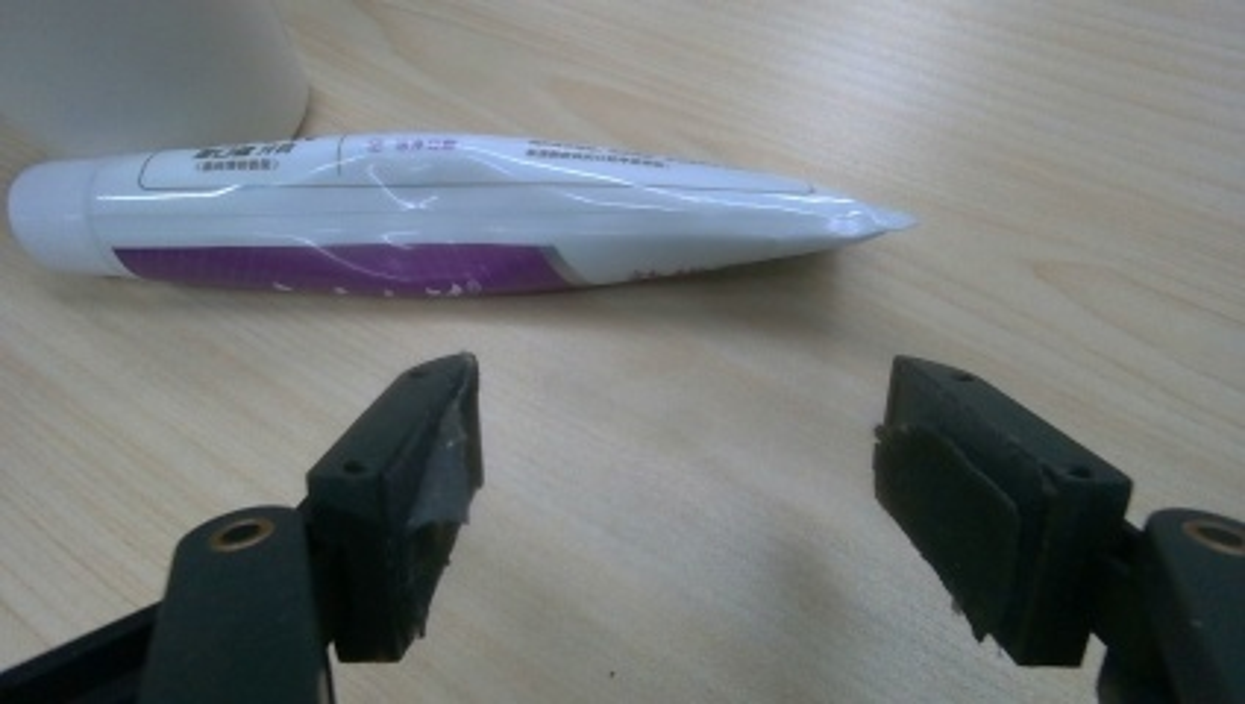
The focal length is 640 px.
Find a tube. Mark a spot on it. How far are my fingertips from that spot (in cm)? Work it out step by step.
Where the fingertips would meet: pixel (671, 389), depth ≈ 11.2 cm
Tube: pixel (359, 212), depth ≈ 14.3 cm
Ahead = object depth − fingertip depth = 14.3 − 11.2 = 3.1 cm
Right of the fingertips ≈ -6.8 cm
Down from the fingertips ≈ -3.8 cm
Distance = √(ahead² + right² + down²) = √(3.1² + (-6.8)² + (-3.8)²) = 8.4 cm
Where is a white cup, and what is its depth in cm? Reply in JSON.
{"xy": [130, 74], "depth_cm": 14.5}
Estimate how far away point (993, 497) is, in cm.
7.0
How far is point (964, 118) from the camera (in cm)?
18.9
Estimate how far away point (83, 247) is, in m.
0.14
